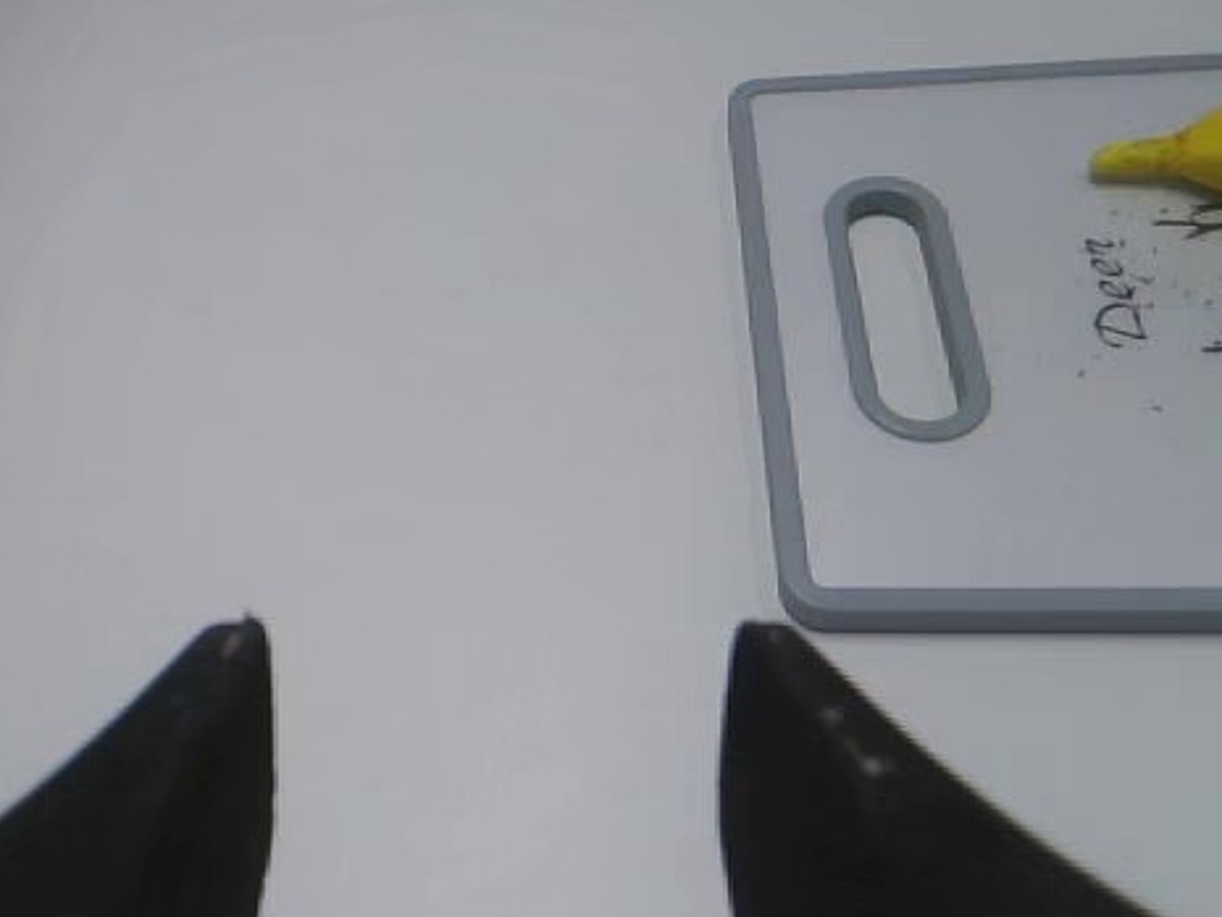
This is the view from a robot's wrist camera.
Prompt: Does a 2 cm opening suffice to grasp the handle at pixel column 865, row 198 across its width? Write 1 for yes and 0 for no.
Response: 0

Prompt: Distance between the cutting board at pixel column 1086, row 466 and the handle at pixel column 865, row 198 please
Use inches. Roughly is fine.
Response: 5

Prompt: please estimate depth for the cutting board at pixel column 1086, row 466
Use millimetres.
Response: 377

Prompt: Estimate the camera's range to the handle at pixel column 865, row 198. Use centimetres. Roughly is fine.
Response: 45

